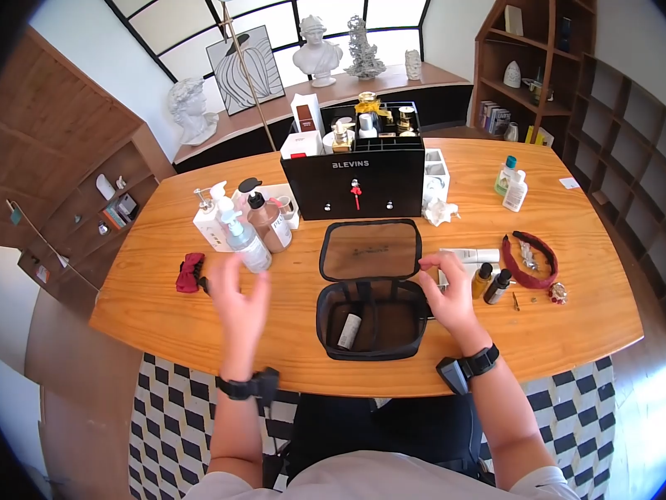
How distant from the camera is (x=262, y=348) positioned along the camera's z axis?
0.488m

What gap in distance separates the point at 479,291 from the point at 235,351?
453 mm

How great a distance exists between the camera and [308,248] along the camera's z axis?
2.056ft

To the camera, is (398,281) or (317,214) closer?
(398,281)

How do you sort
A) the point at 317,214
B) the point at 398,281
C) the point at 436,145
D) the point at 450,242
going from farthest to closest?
the point at 436,145, the point at 317,214, the point at 450,242, the point at 398,281

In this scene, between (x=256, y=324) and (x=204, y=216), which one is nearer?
(x=256, y=324)

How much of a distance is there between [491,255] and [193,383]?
1.514 meters

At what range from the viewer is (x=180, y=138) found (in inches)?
67.82

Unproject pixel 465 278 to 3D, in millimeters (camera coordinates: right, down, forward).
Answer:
(193, 42, 338)

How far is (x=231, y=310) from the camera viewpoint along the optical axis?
0.354 meters

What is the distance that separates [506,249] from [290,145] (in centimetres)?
52.9

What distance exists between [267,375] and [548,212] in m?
0.799

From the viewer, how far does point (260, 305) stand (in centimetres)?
36.8

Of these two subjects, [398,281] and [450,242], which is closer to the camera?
[398,281]

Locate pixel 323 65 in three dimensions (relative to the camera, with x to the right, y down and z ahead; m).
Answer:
(-0.117, -1.691, 1.919)

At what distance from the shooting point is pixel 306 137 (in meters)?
0.513

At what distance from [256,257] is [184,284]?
0.230 meters

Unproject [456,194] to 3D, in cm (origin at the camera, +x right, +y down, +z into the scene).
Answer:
(32.9, -14.9, 62.1)

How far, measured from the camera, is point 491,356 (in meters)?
0.314

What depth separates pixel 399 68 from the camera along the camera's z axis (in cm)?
191.4

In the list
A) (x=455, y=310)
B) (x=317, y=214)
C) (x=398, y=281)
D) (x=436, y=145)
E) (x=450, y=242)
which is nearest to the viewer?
(x=455, y=310)

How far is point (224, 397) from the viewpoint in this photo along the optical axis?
13.23 inches

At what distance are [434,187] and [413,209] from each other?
0.074 meters
